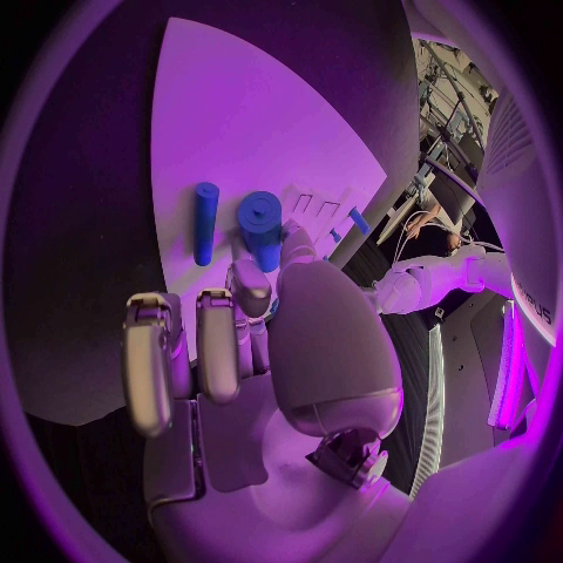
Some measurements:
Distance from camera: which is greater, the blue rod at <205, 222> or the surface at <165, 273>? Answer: surface at <165, 273>
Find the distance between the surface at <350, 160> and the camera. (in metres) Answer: 0.155
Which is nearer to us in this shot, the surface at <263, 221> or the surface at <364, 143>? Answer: surface at <263, 221>
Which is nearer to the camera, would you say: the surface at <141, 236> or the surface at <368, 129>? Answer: surface at <141, 236>
